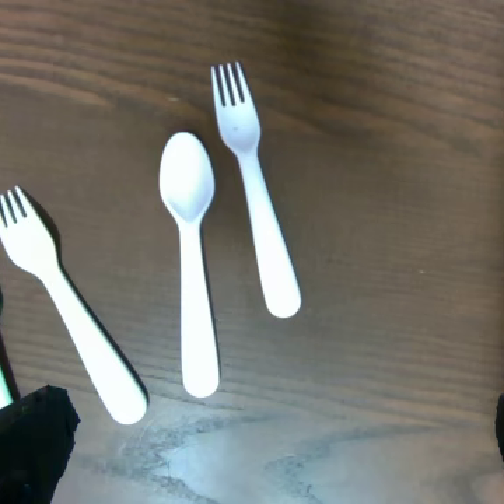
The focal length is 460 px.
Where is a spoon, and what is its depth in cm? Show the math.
Pixel: (185, 168)
Edge pixels: (185, 132), (193, 393)
Size in the image = sqrt((193 - 185)^2 + (393 - 132)^2) = 261 px
True size: about 16.1 cm
Distance from the camera = focal length * true size / size in the image = 460 * 16.1 / 261 = 28.4 cm
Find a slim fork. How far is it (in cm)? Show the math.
Pixel: (235, 107)
Edge pixels: (224, 65), (287, 316)
Size in the image = sqrt((287 - 224)^2 + (316 - 65)^2) = 259 px
True size: about 16.5 cm
Distance from the camera = focal length * true size / size in the image = 460 * 16.5 / 259 = 29.3 cm
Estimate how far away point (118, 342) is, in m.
0.278
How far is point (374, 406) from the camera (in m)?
0.289
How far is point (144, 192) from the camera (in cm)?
28.4
